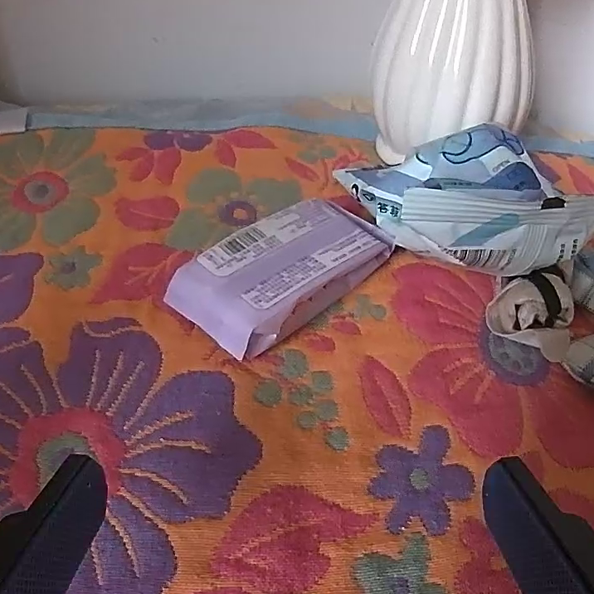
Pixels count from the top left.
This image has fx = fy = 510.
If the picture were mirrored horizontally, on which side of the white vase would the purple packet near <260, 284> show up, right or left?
right
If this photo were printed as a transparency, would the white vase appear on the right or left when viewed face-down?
left
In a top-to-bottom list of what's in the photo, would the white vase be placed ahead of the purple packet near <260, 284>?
yes
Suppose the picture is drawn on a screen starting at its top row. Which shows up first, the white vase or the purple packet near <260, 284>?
the white vase
